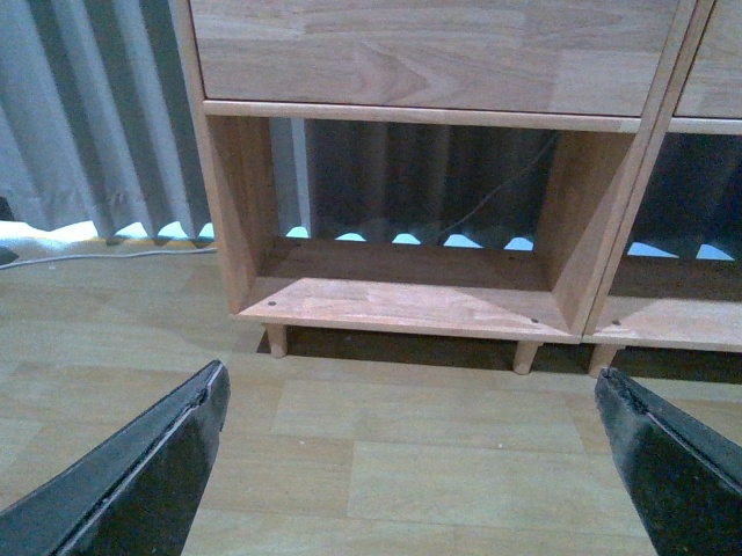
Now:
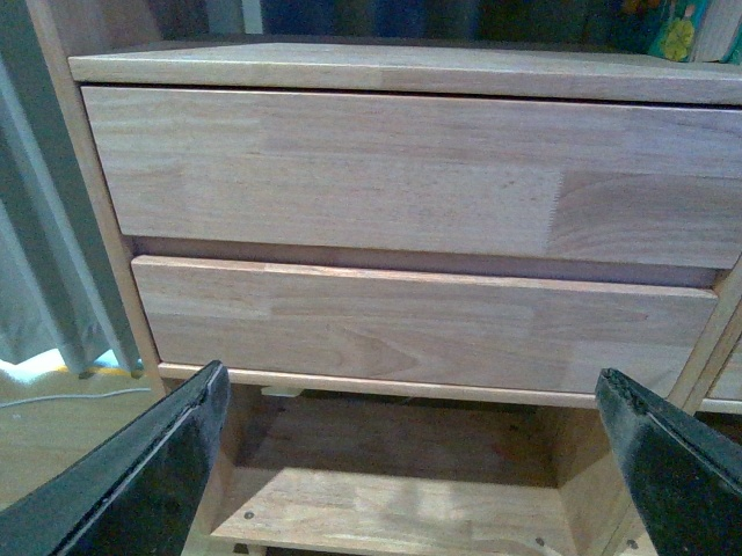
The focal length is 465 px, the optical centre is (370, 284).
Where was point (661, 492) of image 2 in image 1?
on the gripper
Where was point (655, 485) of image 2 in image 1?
on the gripper
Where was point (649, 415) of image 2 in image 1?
on the gripper
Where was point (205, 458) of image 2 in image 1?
on the gripper
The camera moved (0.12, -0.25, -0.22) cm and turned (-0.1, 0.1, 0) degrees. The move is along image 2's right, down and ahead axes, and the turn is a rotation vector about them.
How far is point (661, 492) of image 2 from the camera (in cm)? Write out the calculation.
Match in image 1: it moves with the camera, so can't triangulate
Depth by eye ≈ 8.2 cm
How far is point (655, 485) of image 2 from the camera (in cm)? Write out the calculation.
Match in image 1: it moves with the camera, so can't triangulate
Depth by eye ≈ 8.3 cm
